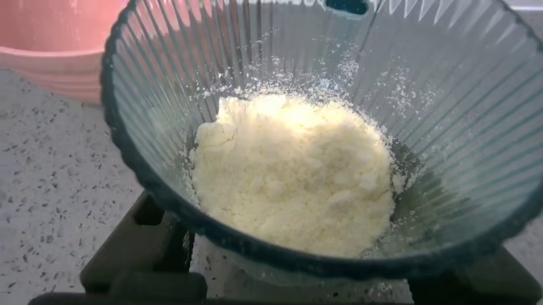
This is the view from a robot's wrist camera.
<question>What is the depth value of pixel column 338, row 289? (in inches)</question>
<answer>5.6 inches.</answer>
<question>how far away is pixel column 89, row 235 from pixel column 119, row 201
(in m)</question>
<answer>0.023 metres.</answer>
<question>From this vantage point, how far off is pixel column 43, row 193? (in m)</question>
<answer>0.160 metres.</answer>
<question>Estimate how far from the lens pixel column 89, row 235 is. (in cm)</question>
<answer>14.9 centimetres.</answer>
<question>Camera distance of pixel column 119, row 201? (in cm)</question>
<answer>16.0 centimetres.</answer>
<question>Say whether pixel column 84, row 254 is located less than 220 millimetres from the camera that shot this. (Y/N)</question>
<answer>Y.</answer>
